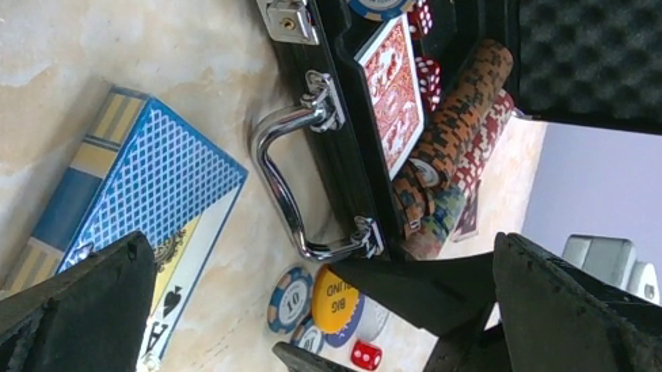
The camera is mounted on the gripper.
### How far forward along the gripper's pointing direction does the red die @ (x=366, y=353) sit relative to the gripper's fingertips? Roughly is fine.
About 0.10 m

### How far forward along the gripper's pointing direction does the yellow button @ (x=335, y=296) sit relative to the gripper's fingertips? Roughly is fine.
About 0.10 m

### How far forward along the gripper's pointing direction does the chip @ (x=290, y=299) sit relative to the gripper's fingertips? Roughly is fine.
About 0.08 m

### How far forward along the gripper's pointing direction does the case handle @ (x=315, y=116) sit relative to the gripper's fingertips? Roughly is fine.
About 0.11 m

